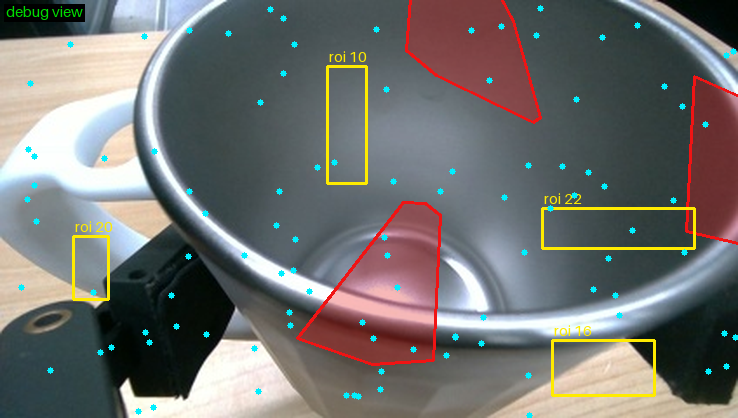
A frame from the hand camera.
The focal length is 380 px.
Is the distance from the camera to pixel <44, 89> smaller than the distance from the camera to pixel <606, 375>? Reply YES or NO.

NO

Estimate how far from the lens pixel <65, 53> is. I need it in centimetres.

34.2cm

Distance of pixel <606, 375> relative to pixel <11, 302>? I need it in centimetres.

32.6cm

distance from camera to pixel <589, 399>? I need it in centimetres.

20.0cm

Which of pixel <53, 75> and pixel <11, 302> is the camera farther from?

pixel <53, 75>

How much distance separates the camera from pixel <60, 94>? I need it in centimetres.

30.8cm

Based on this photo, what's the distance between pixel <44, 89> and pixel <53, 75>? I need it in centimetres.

1.9cm

